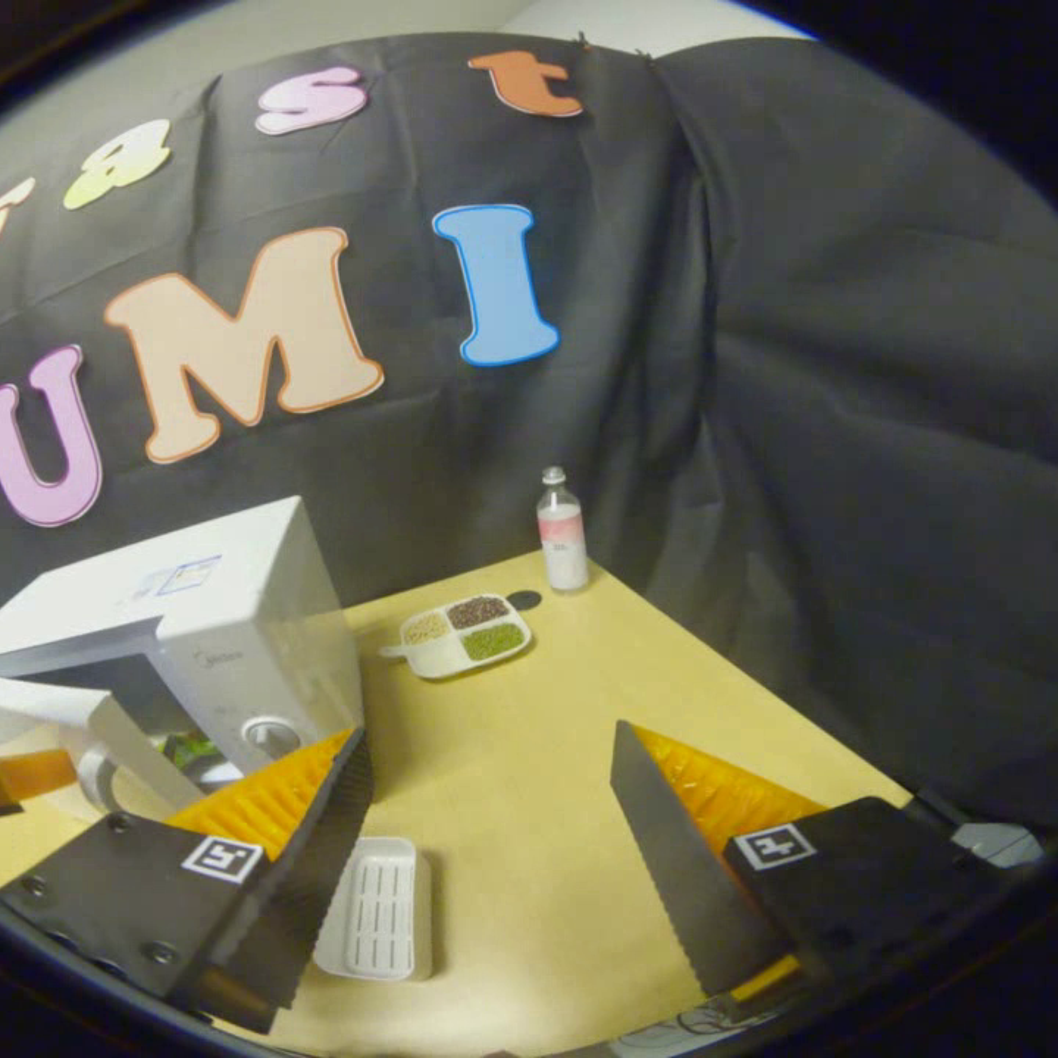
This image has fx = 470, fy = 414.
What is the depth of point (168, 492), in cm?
57.4
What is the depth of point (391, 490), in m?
0.674
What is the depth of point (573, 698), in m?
0.443
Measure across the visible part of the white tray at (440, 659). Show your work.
Physical size ≈ 16.8 cm
Edge pixels: (397, 657), (521, 616)
Apparent size = sqrt((521 - 397)^2 + (657 - 616)^2) = 131 px
